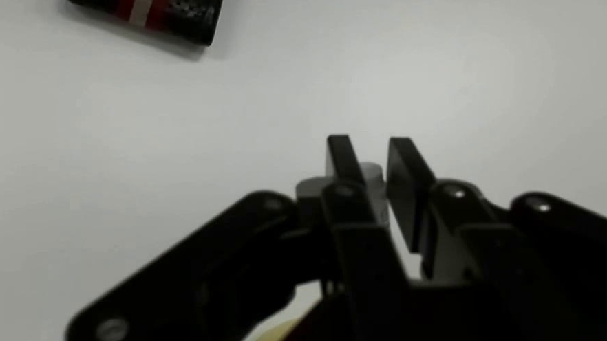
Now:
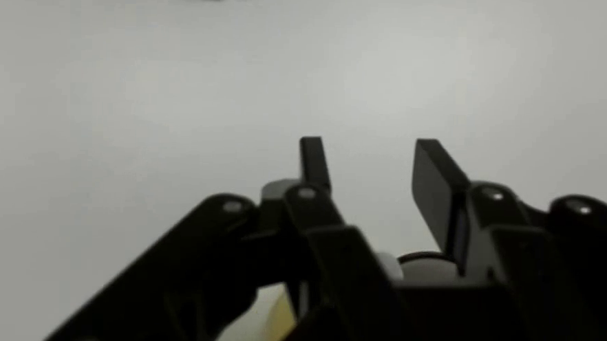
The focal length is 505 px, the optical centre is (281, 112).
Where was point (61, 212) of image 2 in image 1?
[39, 272]
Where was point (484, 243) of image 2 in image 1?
on the gripper
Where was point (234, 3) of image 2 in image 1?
[213, 62]
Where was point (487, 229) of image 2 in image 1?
on the gripper
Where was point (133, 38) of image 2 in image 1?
[113, 99]
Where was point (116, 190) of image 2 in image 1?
[93, 249]
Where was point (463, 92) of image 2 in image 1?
[434, 144]
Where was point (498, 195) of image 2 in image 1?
on the gripper
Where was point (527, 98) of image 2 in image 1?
[497, 148]
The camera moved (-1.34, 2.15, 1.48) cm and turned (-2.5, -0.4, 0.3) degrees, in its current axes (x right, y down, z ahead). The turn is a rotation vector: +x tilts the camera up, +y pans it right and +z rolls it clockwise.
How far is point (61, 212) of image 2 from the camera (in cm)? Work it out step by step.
Same point in image 1: (39, 272)
Lens distortion: small
Without the rotation = (39, 272) rotated by (2.5, 0.4, -0.3) degrees = (47, 249)
Disparity in y = 249 - 212 = 37 px
Pixels from centre = 249 - 112 = 137 px
Depth = (focal length * move down - pixels from centre * move ahead) / disparity = (505 * 2.15 - 137 * 1.48) / 37 = (1085.75 - 202.76) / 37 = 882.99 / 37 = 23.9 cm
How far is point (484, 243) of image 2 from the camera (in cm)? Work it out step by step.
Same point in image 1: it moves with the camera, so can't triangulate
Estimated depth ≈ 10.4 cm
